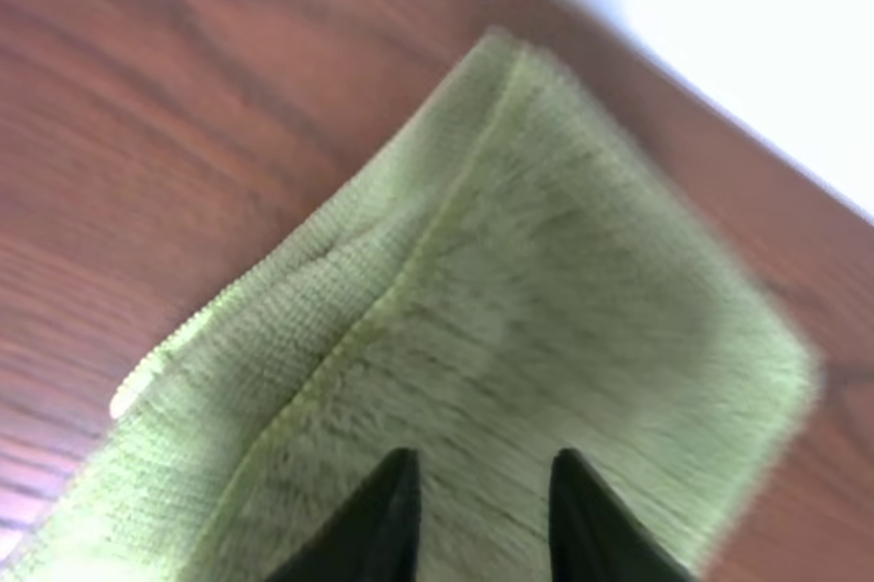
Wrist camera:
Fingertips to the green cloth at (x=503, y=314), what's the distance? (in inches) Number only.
5.9

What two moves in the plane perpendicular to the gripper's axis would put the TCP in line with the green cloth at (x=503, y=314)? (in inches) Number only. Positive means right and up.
[0.4, -1.8]

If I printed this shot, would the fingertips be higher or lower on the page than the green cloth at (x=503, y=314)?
lower

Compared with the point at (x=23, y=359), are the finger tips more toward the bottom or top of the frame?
bottom

